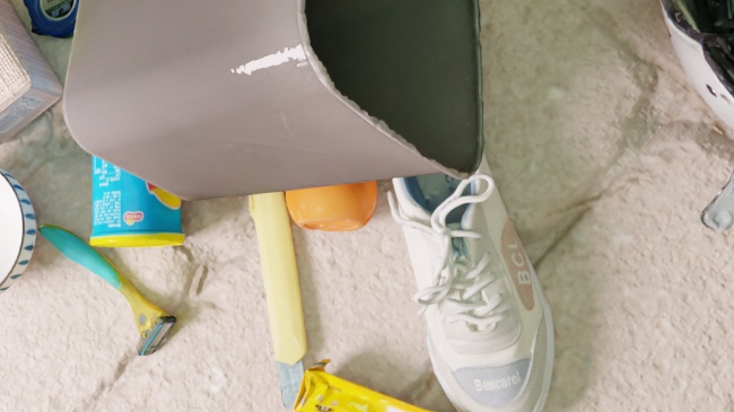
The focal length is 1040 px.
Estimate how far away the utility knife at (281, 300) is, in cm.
77.6
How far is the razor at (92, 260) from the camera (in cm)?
80.4
